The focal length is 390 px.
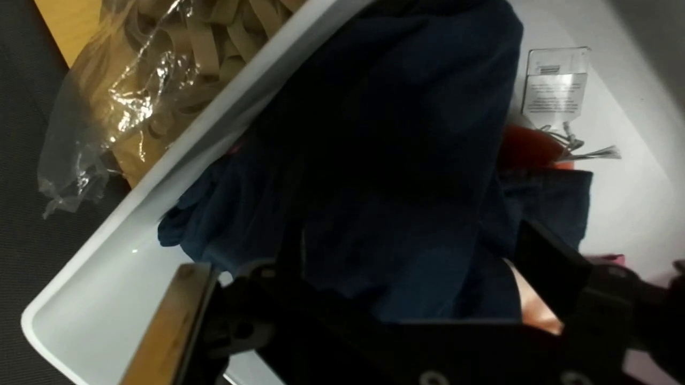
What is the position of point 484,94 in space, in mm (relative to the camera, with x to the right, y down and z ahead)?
(64, -45, 178)

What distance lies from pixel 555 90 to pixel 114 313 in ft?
1.084

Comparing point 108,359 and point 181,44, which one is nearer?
point 181,44

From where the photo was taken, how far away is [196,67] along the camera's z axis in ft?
0.608

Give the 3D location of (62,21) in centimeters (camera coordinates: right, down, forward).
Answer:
(-22.9, -14.1, 32.1)

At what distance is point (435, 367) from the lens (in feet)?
0.236

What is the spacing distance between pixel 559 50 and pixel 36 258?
43.2cm

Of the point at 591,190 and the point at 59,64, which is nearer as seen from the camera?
the point at 591,190

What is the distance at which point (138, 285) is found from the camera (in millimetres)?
291

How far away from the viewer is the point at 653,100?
9.56 inches

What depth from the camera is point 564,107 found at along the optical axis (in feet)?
0.837

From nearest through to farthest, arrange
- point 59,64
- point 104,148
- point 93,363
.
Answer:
point 104,148 < point 93,363 < point 59,64

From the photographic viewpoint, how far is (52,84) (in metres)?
0.340

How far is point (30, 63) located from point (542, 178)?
40.2 centimetres

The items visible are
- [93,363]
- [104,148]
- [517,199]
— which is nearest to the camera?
[104,148]

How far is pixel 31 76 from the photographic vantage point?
13.13 inches

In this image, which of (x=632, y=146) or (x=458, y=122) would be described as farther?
(x=632, y=146)

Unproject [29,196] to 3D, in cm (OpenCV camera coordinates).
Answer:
(-26.7, 0.2, 33.5)

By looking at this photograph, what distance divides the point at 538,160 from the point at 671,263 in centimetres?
14.7

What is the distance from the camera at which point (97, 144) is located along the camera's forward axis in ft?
0.566

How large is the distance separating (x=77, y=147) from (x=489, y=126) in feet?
0.606

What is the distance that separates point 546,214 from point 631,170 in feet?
0.326

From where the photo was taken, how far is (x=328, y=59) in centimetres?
18.0
